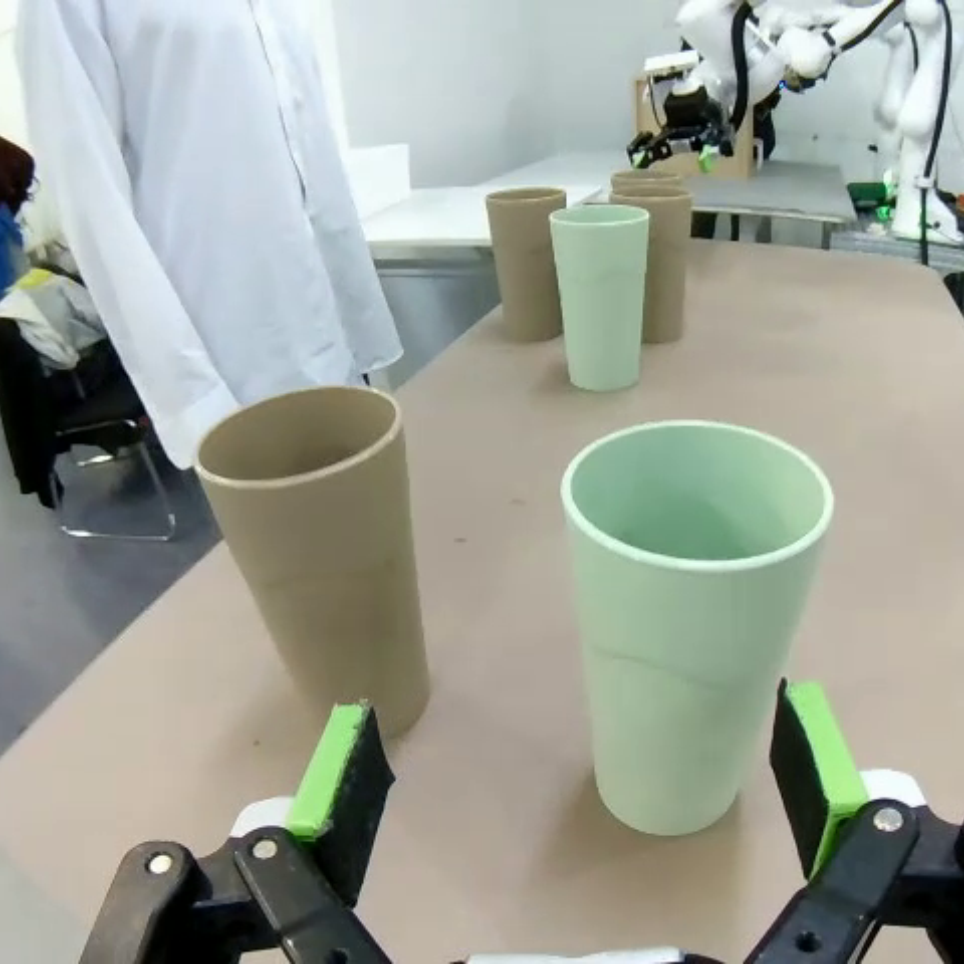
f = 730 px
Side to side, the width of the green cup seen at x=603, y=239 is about 7.3 centimetres.
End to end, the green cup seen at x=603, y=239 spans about 17.5 centimetres.
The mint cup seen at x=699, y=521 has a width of 7.3 centimetres.
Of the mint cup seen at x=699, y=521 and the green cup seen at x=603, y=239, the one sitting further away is the green cup.
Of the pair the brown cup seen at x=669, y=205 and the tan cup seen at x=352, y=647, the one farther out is the brown cup.
